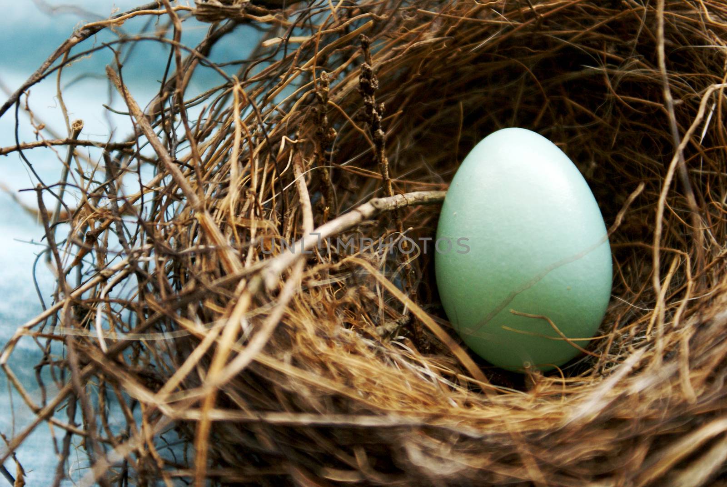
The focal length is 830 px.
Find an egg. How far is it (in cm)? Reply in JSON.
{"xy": [521, 253], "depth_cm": 9.6}
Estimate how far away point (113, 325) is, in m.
0.093
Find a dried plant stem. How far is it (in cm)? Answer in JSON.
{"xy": [344, 226], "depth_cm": 8.8}
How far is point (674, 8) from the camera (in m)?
0.110
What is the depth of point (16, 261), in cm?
12.3
